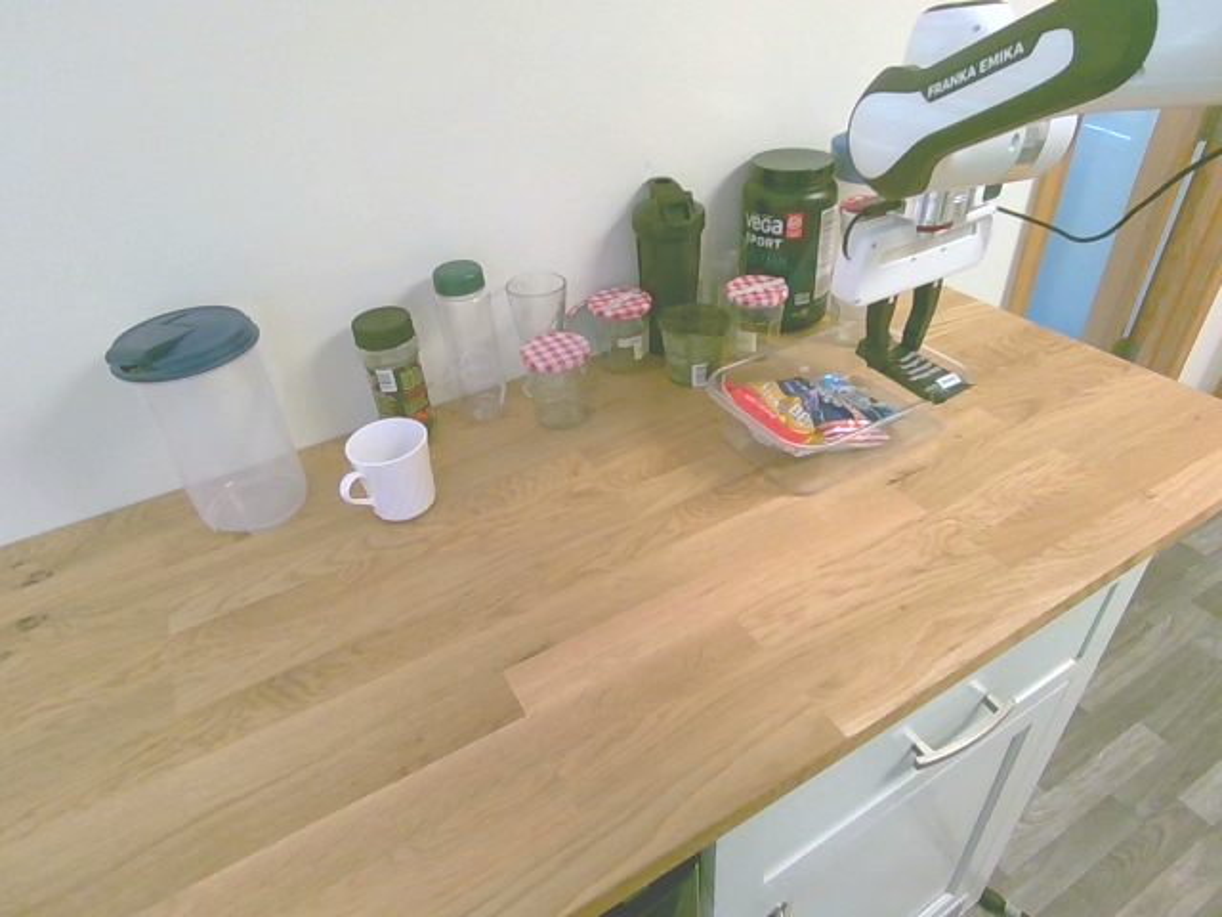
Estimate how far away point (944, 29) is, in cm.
62.5
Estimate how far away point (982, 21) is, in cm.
60.9
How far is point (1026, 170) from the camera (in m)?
0.604
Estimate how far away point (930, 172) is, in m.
0.574
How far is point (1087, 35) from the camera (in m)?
0.425
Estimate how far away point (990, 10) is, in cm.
61.0
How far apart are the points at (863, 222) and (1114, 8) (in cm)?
30.1
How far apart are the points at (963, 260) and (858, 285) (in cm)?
15.2
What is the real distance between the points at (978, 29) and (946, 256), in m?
0.221
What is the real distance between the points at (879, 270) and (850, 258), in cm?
3.5
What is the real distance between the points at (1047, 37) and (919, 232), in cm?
28.5
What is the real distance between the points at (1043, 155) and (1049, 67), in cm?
16.2
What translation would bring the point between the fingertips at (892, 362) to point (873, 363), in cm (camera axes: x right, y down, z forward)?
-2.7, 0.4, -1.4
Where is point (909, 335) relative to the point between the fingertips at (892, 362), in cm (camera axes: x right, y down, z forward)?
1.6, -2.9, -0.8
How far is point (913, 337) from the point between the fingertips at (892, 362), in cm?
3.4
